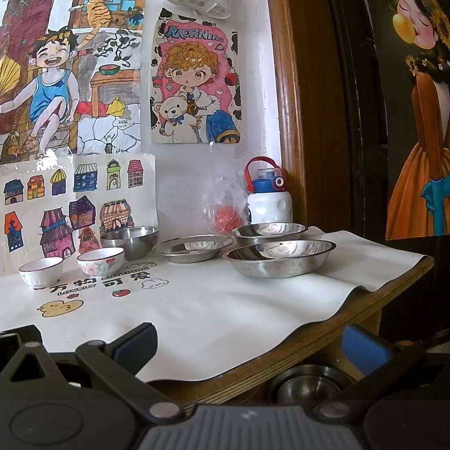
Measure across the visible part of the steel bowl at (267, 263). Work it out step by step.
True span ≈ 13.3 cm
Opposite edges: (231, 264), (328, 255)
Apparent span = √((328 − 231)² + (264 − 255)²) = 97 px
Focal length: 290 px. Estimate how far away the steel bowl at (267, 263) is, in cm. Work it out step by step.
Depth = focal length × true span / apparent span = 290 × 13.3 / 97 = 39.8 cm
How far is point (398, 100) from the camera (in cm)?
80.0
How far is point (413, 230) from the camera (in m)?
0.94
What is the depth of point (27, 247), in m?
0.48
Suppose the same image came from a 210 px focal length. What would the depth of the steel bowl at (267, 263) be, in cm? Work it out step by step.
Depth = focal length × true span / apparent span = 210 × 13.3 / 97 = 28.8 cm
